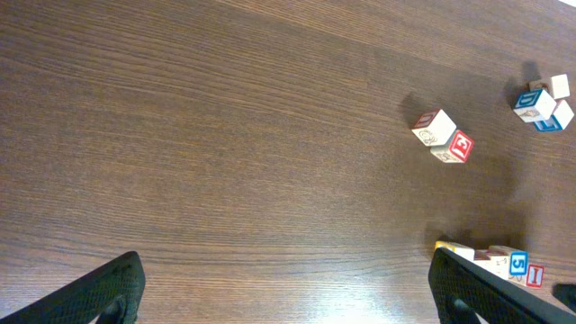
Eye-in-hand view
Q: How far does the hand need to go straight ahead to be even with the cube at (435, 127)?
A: Along the gripper's pointing direction, the cube at (435, 127) lies ahead of the fingertips by 25.0 cm.
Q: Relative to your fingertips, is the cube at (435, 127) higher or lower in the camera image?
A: In the camera image, the cube at (435, 127) appears higher than the fingertips.
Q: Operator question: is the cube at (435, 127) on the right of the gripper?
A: Yes
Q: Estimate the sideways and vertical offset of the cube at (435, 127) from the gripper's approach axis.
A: To line the gripper up with the cube at (435, 127) in its own frame, it should move 17.0 cm to the right and 3.9 cm down.
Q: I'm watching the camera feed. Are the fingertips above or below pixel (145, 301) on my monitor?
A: The fingertips appear above pixel (145, 301) in the picture.
